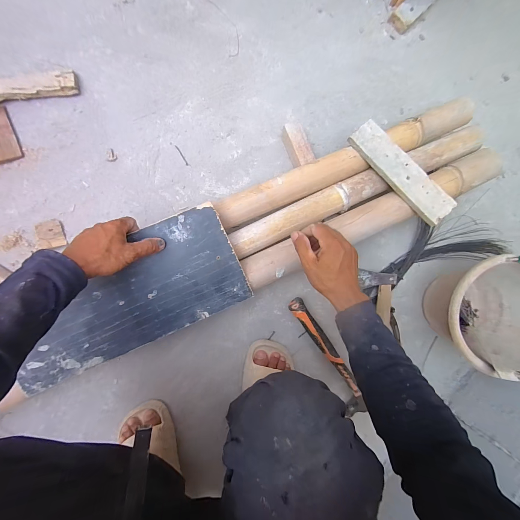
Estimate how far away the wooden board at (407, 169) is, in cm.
51.1
